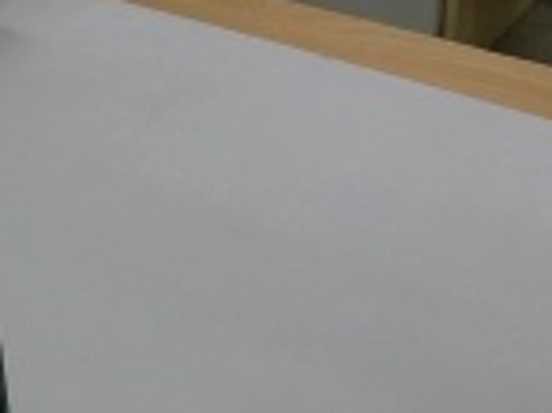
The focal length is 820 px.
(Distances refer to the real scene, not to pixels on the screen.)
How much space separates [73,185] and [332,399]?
17.7 cm

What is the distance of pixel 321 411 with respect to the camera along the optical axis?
0.277 m

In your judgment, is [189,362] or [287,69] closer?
[189,362]

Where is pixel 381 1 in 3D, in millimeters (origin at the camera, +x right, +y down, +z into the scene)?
(210, -402, 1636)

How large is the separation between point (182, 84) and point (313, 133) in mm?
92

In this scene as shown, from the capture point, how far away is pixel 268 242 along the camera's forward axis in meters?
0.351

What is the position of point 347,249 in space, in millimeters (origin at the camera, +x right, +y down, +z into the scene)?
(31, 19, 346)

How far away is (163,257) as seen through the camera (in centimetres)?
34.7

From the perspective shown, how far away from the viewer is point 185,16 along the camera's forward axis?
58.4 centimetres

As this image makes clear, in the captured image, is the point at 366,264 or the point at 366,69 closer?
the point at 366,264

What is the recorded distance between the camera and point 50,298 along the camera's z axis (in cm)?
33.0

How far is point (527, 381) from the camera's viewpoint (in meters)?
0.283

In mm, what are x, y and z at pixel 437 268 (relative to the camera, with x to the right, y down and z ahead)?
(67, 26, 333)

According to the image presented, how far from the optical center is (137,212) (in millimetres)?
374

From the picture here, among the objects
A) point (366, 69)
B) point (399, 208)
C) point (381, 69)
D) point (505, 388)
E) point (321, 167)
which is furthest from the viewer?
point (381, 69)

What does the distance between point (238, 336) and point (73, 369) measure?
0.062 metres

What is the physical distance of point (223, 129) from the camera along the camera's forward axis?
427 millimetres

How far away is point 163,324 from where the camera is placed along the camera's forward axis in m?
0.316

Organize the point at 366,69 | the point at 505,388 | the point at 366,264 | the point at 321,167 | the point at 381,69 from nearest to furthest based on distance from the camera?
the point at 505,388, the point at 366,264, the point at 321,167, the point at 366,69, the point at 381,69

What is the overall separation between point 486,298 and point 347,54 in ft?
0.834

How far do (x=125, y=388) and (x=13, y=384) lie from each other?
41 millimetres

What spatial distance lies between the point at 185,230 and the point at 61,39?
0.216m

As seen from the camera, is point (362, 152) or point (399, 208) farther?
point (362, 152)
